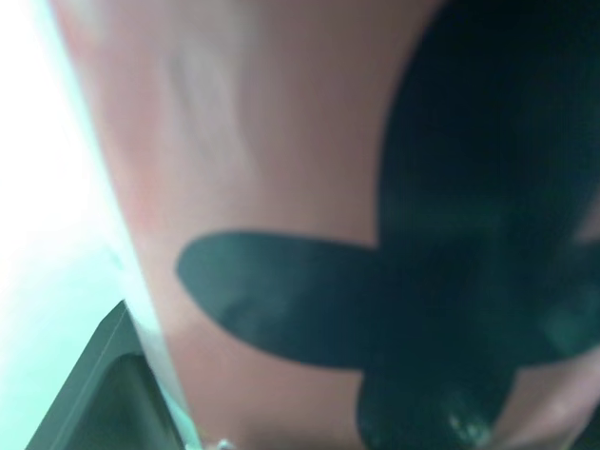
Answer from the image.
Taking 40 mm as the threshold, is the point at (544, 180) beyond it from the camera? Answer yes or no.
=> yes
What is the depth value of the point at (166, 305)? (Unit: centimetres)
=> ~8.0 cm
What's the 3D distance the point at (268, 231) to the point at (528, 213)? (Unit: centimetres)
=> ~4.4 cm
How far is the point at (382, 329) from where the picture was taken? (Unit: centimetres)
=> ~8.6 cm
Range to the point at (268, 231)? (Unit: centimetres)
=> ~6.7 cm
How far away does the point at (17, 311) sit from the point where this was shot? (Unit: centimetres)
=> ~12.2 cm
